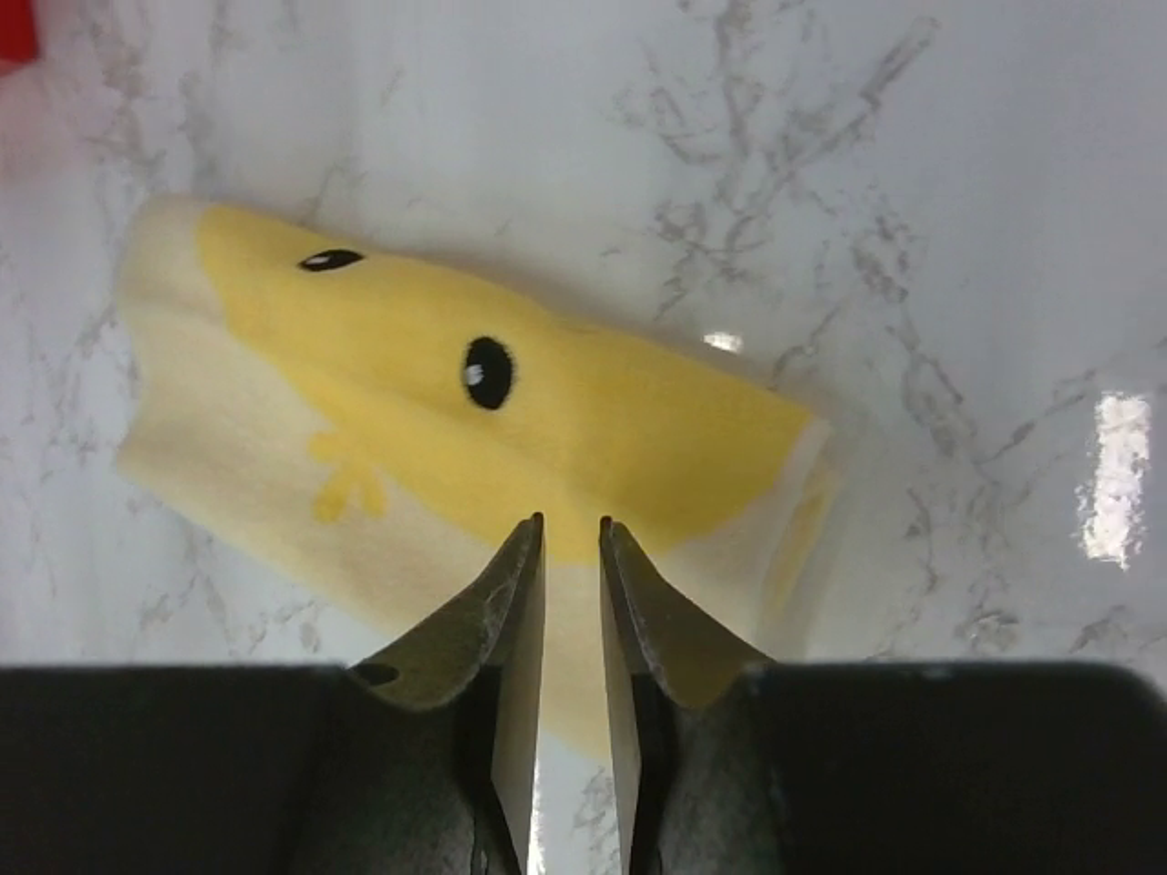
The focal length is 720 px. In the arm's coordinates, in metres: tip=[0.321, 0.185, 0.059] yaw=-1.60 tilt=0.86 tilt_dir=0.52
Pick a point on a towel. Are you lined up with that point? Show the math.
Towel: pixel (358, 411)
Spot straight below the gripper: (639, 505)
Offset right in the picture ≈ -0.098 m
Offset up in the picture ≈ 0.018 m
Picture right, in the arm's axes = (cos(yaw), sin(yaw)) = (cos(-1.60), sin(-1.60)) = (-0.029, -1.000)
Picture up, in the arm's axes = (-sin(yaw), cos(yaw)) = (1.000, -0.029)
Move = offset right * picture right + offset up * picture up = -0.098 * (-0.029, -1.000) + 0.018 * (1.000, -0.029) = (0.021, 0.097) m
New position = tip + move = (0.321, 0.185) + (0.021, 0.097) = (0.342, 0.282) m
Distance to move = sqrt(0.021^2 + 0.097^2) = 0.099 m
Lined up (within 0.02 m)? 0.099 >= 0.02, so no
